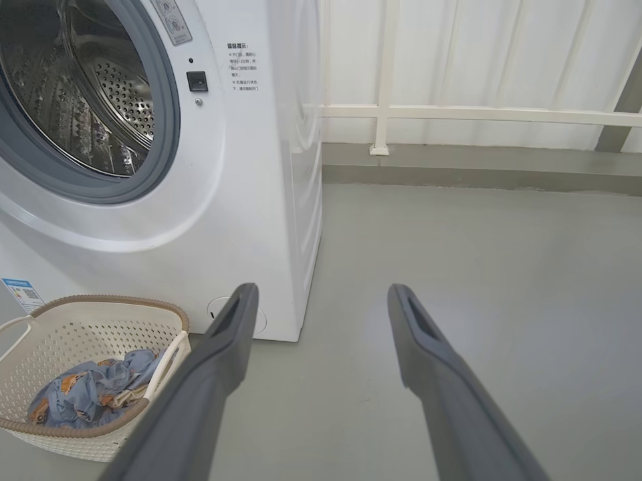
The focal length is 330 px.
Operator: Could you check if point 151,53 is closer to the camera than 70 cm?
A: No
B: Yes
Robot: B
Operator: is point 463,256 closer than 190 cm to the camera
A: No
B: Yes
Robot: B
Operator: Is it the case that point 54,387 is closer to the camera than point 437,262?
A: Yes
B: No
Robot: A
Operator: Taking depth into account, what's the distance between point 437,262 and point 169,126?
A: 130 cm
B: 62 cm
Robot: B
Operator: Which of point 596,419 or point 574,23 is the shorter distance from the camera?
A: point 574,23
B: point 596,419
Robot: B
